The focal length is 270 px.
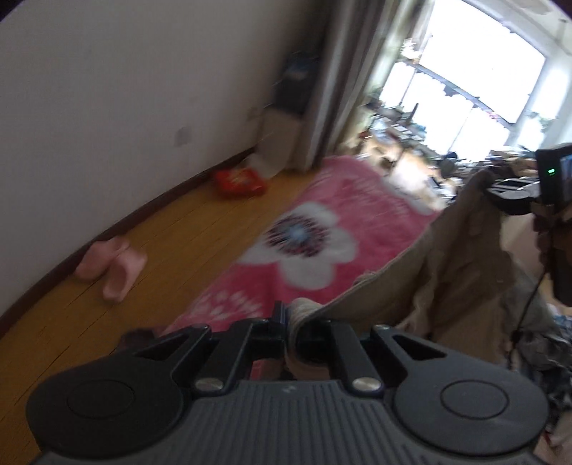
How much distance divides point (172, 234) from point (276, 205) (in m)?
0.529

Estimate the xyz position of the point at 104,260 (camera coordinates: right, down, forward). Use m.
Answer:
(-0.655, 0.051, 0.803)

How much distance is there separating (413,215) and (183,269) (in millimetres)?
782

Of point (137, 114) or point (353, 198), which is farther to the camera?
point (137, 114)

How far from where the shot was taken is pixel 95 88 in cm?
54.1

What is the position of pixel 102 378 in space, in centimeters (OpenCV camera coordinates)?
(-5.0, 3.5, 5.3)

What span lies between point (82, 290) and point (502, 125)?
342.7cm

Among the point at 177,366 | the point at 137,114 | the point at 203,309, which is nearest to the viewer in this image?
the point at 177,366

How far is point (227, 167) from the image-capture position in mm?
1446

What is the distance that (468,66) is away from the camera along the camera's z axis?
1.766m

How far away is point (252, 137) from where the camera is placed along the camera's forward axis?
148.9cm

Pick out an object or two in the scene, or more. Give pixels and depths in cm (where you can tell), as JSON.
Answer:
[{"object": "tan garment", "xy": [454, 271]}, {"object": "curtain", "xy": [332, 82], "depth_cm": 129.0}, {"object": "red bag", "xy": [239, 182], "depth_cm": 131.1}, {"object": "pink floral bed", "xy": [307, 246], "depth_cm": 44.7}]

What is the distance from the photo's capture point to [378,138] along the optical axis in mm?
2269

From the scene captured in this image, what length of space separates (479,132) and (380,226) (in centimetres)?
253.2

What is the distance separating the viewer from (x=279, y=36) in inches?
42.52

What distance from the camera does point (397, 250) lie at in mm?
499

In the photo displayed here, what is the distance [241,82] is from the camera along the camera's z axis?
1.108 meters
